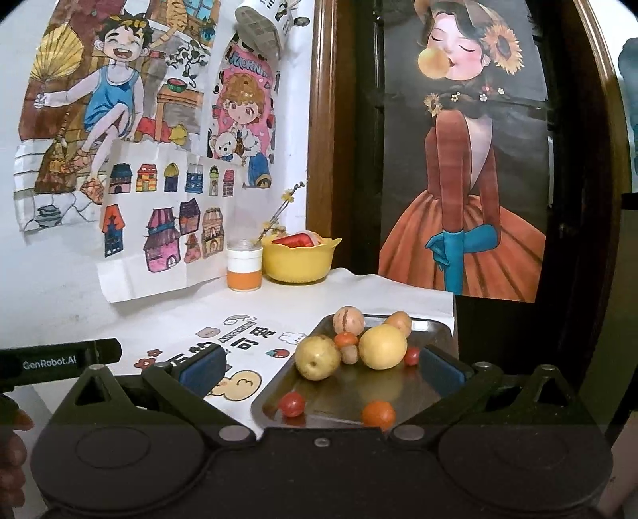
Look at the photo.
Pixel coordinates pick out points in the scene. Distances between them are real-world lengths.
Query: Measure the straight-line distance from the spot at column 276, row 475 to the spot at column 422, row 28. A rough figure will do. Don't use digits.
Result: One thousand two hundred sixty-four millimetres.
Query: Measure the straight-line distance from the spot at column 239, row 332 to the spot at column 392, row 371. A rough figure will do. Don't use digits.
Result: Two hundred thirty-nine millimetres.
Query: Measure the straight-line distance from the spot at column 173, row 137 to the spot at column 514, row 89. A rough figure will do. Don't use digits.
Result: One thousand sixty-five millimetres.
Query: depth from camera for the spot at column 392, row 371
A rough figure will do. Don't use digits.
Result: Three hundred forty-nine millimetres.
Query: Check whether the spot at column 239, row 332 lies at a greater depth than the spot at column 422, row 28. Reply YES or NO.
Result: NO.
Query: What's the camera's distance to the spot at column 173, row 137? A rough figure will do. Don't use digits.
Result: Four hundred sixty millimetres.
